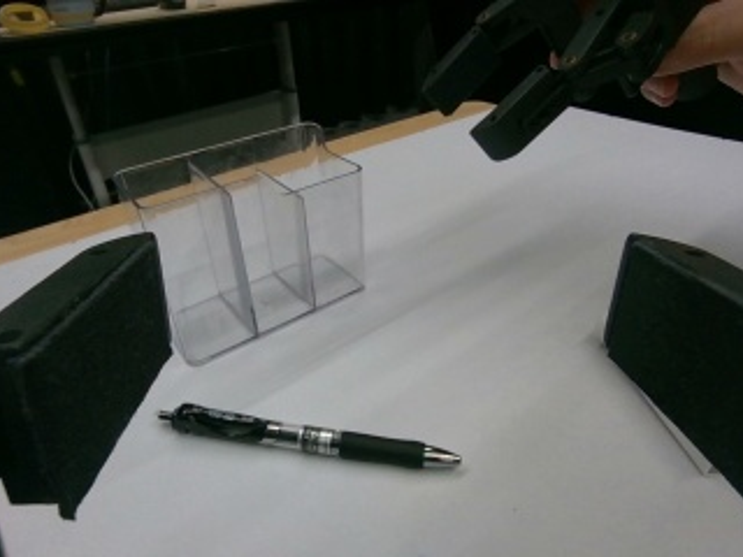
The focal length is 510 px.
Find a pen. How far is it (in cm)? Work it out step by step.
Pixel: (198, 421)
Opposite edges: (159, 413), (459, 463)
Size in pixels = √((459 - 159)² + (463 - 413)²) = 304 px
True size ≈ 14.9 cm
Depth = focal length · true size / size in pixels = 510 · 14.9 / 304 = 25.0 cm
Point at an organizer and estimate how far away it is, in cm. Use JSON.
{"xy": [249, 203], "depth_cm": 26.9}
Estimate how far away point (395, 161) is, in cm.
54.0
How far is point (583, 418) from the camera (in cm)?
24.6
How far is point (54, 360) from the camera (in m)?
0.065
